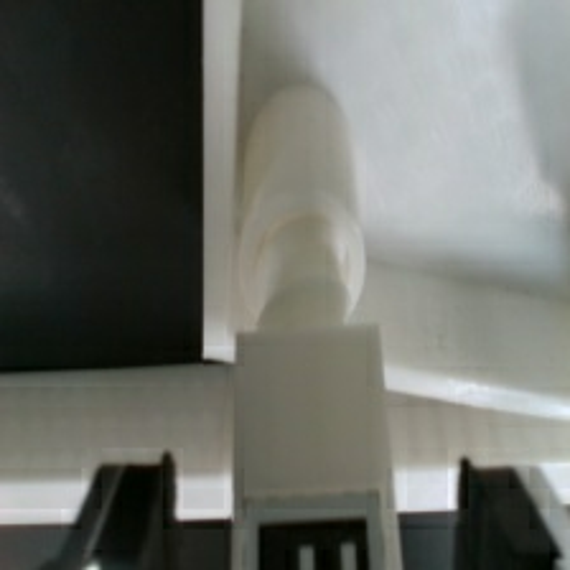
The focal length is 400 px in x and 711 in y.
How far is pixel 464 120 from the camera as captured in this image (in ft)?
0.384

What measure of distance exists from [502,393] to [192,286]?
10.8cm

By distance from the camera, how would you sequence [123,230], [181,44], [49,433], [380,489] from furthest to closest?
[49,433], [123,230], [181,44], [380,489]

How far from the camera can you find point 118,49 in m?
0.111

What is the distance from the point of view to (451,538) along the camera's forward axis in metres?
0.246

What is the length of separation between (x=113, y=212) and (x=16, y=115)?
0.031 m

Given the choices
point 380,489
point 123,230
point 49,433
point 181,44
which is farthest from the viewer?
point 49,433

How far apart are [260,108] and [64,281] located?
8.8cm

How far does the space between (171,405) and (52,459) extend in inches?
1.82

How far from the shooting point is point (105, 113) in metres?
0.119

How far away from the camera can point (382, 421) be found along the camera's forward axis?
3.05 inches

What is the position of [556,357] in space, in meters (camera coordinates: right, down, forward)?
(0.090, 0.015, 0.136)

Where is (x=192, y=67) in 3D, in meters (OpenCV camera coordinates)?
(-0.027, -0.034, 0.113)

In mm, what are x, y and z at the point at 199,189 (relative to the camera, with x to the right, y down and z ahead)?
(-29, -17, 131)

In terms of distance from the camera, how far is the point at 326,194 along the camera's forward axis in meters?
0.094

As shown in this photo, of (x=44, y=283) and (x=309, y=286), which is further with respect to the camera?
(x=44, y=283)

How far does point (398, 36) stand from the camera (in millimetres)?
106

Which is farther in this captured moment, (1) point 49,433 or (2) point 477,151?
(1) point 49,433

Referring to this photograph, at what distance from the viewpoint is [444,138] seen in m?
0.120

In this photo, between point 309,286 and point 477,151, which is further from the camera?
point 477,151

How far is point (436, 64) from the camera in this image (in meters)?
0.110

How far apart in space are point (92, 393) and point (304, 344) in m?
0.121
